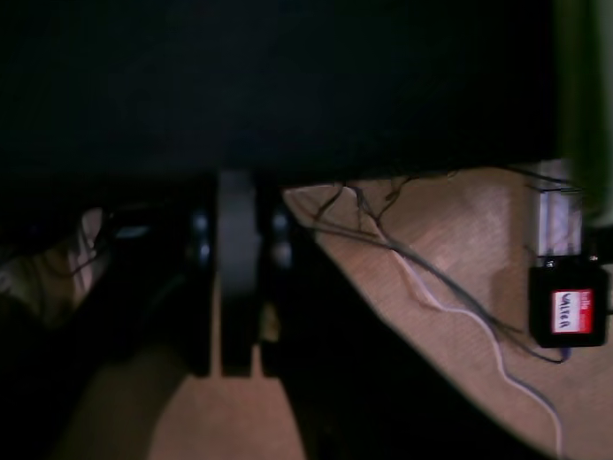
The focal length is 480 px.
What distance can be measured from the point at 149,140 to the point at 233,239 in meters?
0.04

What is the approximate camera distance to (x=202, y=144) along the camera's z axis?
4.68 inches

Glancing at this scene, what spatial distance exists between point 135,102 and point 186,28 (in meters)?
0.02

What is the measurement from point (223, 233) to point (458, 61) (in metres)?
0.06

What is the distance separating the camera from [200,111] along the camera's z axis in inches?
4.58

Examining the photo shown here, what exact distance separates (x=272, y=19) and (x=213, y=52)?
1.6 cm

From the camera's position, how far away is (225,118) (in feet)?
0.38

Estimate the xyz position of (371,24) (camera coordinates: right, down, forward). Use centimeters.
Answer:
(1.4, -4.5, 10.9)

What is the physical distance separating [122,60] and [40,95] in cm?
2.5

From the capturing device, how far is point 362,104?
11.4 centimetres

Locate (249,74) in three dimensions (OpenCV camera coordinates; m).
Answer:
(-0.014, -0.037, 0.113)

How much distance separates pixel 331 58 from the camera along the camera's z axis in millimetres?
111

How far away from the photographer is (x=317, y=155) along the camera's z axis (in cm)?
11.9

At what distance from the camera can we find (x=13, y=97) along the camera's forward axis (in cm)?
11.7

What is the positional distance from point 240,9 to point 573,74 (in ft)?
0.23

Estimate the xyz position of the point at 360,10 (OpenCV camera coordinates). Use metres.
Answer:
(0.011, -0.048, 0.108)

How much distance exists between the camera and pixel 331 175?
0.12 meters

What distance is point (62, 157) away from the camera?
12.1 cm
